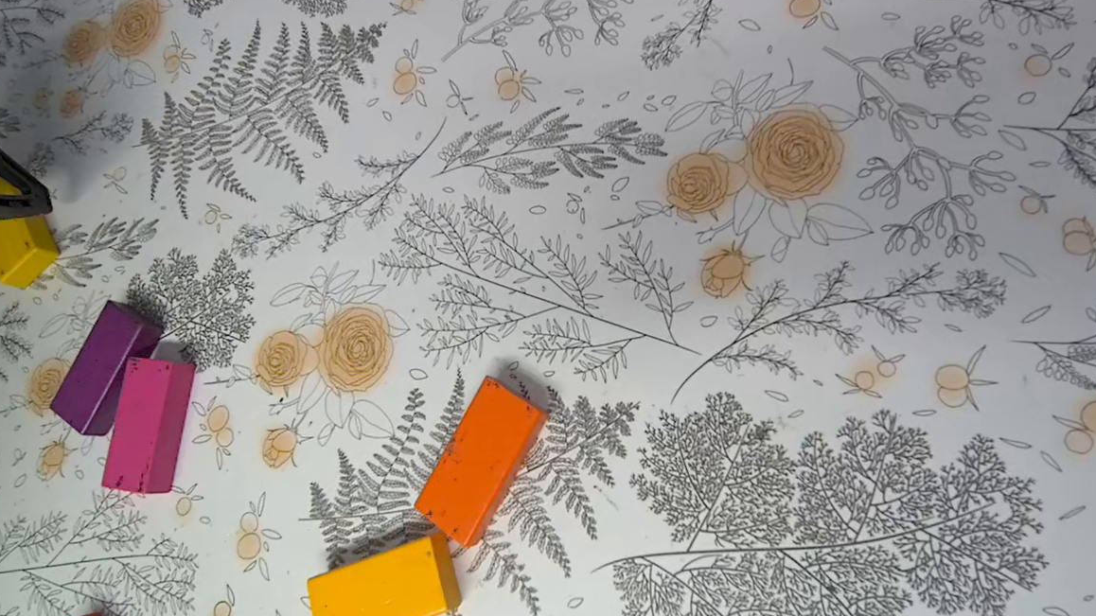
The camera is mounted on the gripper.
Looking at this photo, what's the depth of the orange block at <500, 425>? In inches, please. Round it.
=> 10 in
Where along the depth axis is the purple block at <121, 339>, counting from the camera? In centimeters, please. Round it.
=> 32 cm
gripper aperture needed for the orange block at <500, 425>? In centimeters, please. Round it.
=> 3 cm
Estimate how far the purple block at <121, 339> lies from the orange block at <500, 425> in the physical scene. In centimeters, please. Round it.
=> 21 cm
